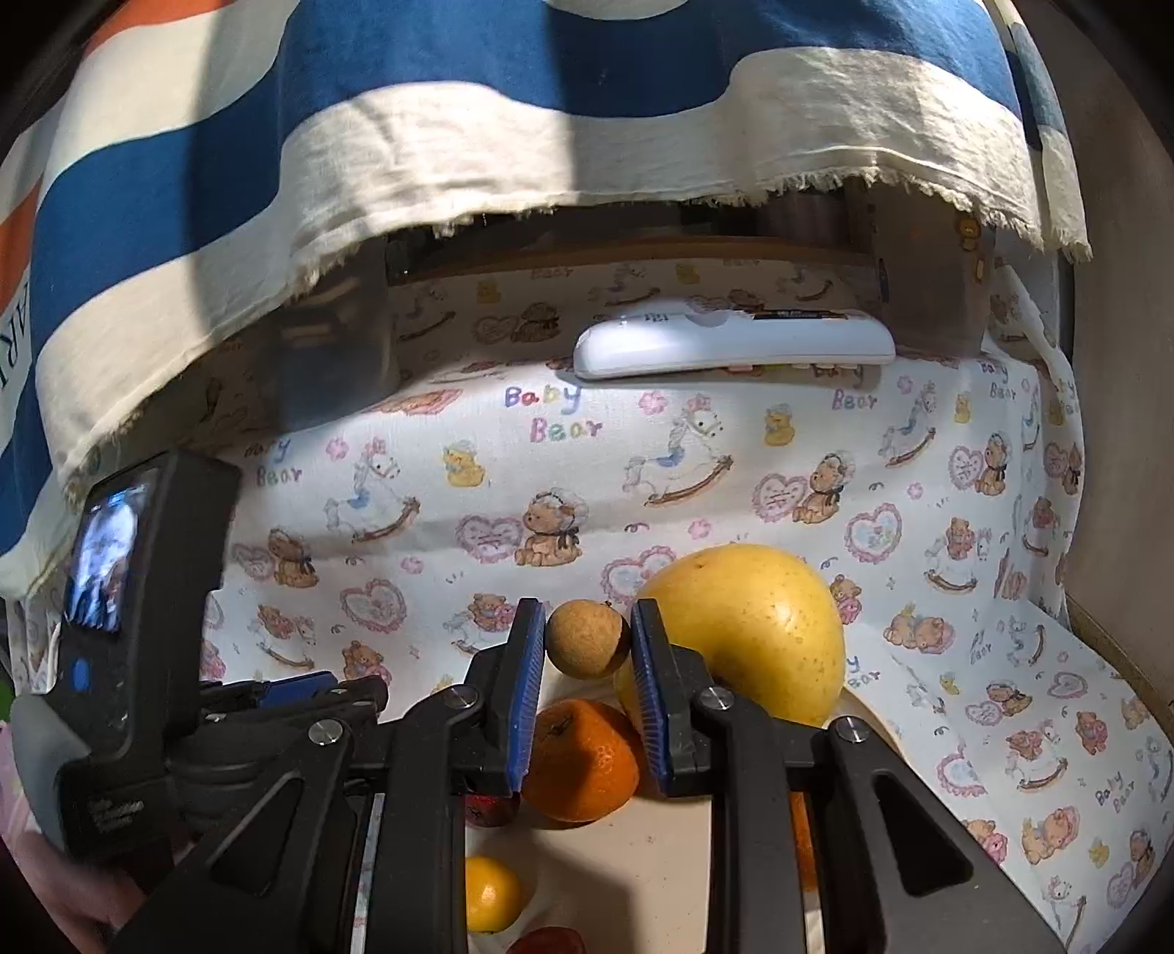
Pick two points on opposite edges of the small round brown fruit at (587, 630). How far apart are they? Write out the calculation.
Actual size ≈ 2.1 cm
Edge pixels: (587, 600), (587, 679)
Size in pixels = 679 − 600 = 79 px
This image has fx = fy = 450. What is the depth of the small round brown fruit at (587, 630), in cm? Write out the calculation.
Depth = focal length × actual size / size in pixels = 450 × 2.1 / 79 = 12.0 cm
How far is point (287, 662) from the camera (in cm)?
21.1
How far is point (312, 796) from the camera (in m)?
0.048
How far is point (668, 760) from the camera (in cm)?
6.6
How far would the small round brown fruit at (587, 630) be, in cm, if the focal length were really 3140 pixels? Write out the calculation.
Depth = focal length × actual size / size in pixels = 3140 × 2.1 / 79 = 83.5 cm
